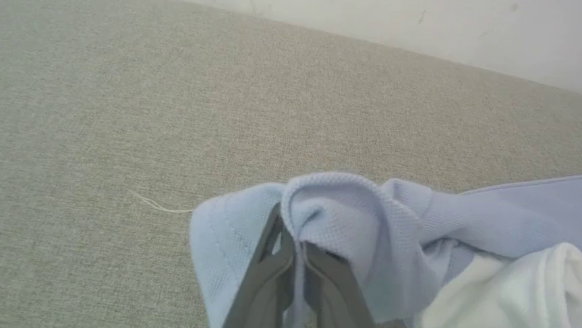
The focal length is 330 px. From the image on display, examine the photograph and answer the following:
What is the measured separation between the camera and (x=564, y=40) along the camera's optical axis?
50.4 cm

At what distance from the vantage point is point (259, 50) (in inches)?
13.25

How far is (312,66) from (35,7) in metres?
0.291

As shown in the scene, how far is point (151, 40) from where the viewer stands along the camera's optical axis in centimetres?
32.2

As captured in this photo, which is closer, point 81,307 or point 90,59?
point 81,307

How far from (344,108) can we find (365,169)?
0.070 meters

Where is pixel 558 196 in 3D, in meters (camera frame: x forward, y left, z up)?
(0.237, -0.201, -0.025)

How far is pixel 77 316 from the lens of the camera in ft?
0.540

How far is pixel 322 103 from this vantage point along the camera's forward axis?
11.34 inches

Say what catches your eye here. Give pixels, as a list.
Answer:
- white collar (508, 318)

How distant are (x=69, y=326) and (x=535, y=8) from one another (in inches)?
25.63

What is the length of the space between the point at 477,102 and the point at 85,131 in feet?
1.141

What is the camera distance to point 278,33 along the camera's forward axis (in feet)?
1.220

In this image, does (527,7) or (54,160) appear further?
(527,7)

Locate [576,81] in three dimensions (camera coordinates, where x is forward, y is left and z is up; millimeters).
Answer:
(555, -510, 148)

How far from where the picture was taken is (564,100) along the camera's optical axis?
372mm

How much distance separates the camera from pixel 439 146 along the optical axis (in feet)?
0.892
